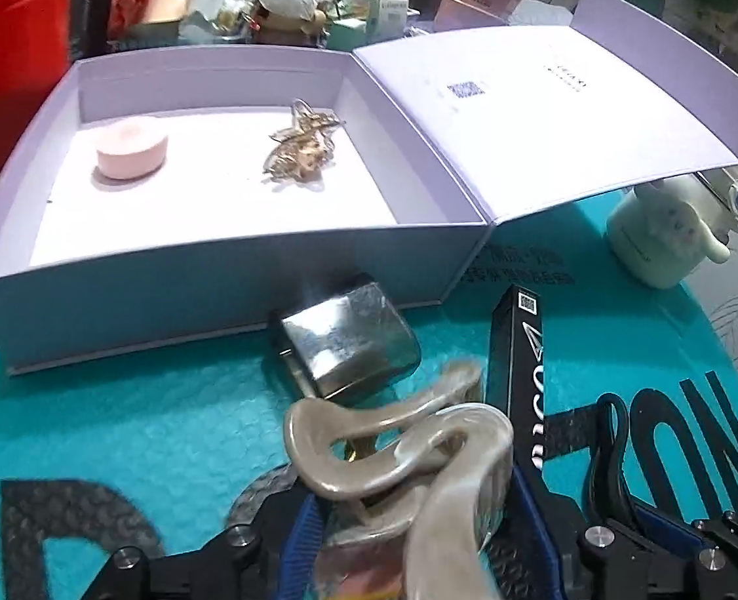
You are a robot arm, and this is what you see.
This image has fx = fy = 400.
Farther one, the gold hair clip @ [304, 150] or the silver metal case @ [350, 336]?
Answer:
The gold hair clip is the farther one.
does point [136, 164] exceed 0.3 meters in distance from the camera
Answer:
No.
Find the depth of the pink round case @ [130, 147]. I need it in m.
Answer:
Roughly 0.199 meters.
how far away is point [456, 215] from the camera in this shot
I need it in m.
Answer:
I'd say 0.193 meters.
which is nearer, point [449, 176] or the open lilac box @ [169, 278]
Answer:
The open lilac box @ [169, 278] is closer to the camera.
